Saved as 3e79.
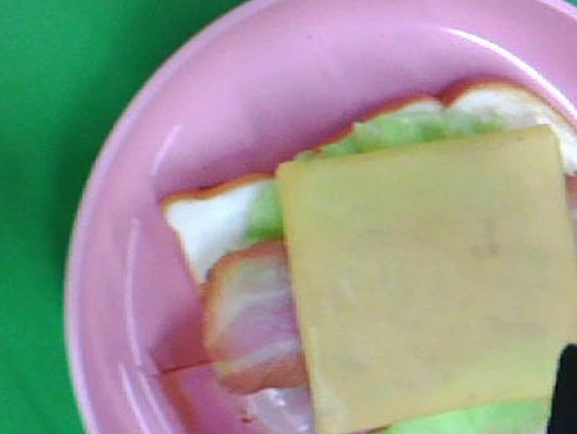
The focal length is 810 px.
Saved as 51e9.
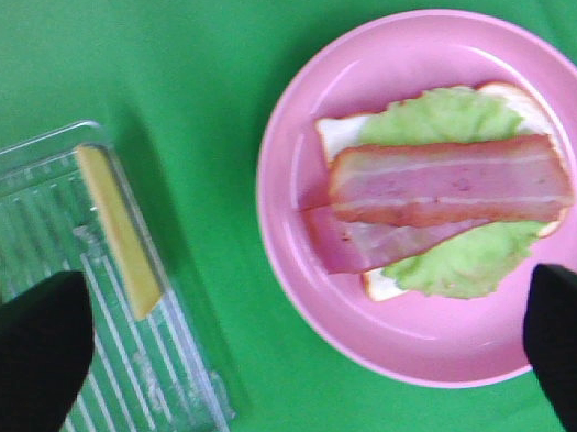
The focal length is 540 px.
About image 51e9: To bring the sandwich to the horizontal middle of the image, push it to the left.
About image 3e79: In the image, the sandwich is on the right.
